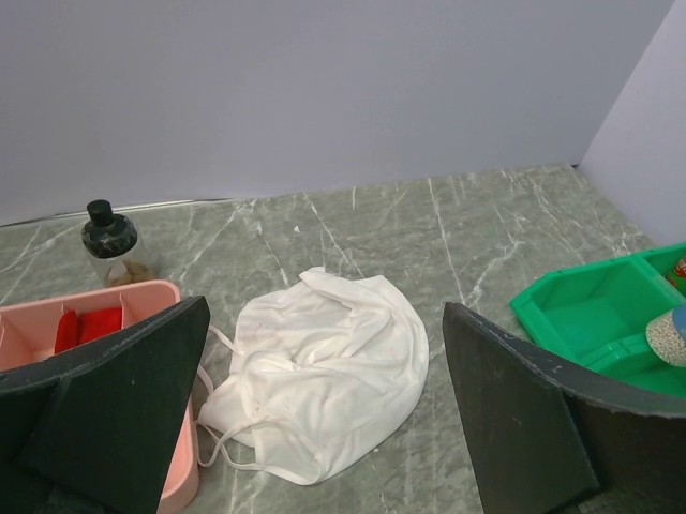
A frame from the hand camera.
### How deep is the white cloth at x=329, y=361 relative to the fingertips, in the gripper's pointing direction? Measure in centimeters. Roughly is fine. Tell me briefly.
The white cloth: 14 cm.

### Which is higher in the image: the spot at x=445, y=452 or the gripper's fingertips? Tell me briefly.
The gripper's fingertips are higher in the image.

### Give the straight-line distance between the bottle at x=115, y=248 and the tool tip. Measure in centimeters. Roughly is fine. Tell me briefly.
Looks like 43 cm.

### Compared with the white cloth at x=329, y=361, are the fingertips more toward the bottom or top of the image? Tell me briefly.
The fingertips are nearer the top of the image than the white cloth at x=329, y=361.

